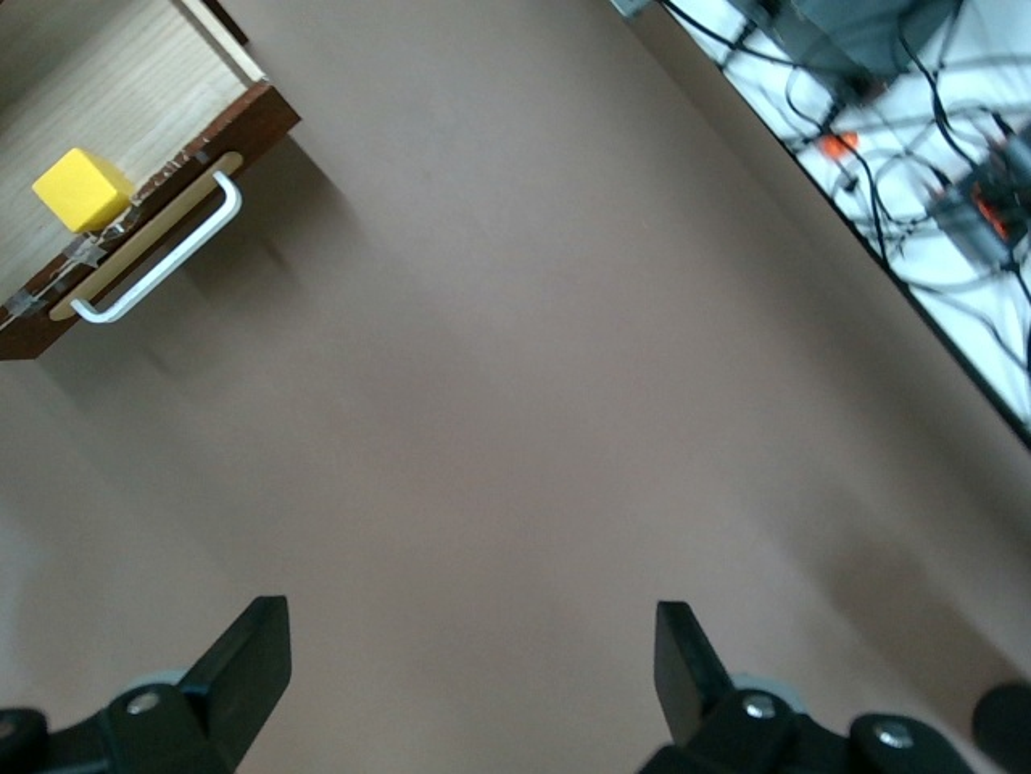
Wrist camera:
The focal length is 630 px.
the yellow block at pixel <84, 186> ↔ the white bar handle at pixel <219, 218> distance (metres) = 0.101
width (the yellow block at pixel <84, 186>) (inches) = 2.3
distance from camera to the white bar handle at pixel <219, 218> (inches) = 20.0
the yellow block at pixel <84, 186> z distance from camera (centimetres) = 48.7
